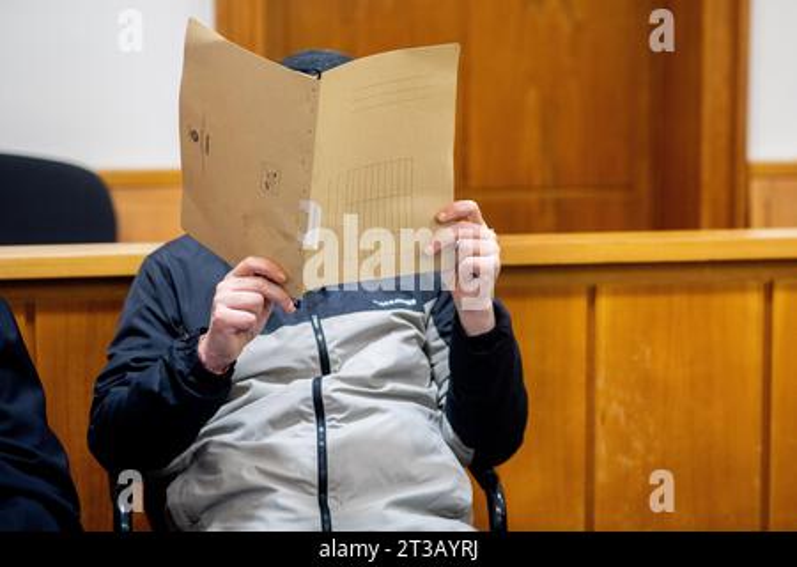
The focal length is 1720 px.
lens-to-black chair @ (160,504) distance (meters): 2.67
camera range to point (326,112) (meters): 2.26
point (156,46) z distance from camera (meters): 3.96
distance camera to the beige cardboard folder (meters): 2.26
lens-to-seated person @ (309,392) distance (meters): 2.59
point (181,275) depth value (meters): 2.67
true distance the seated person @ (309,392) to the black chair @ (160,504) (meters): 0.31
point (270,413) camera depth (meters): 2.57
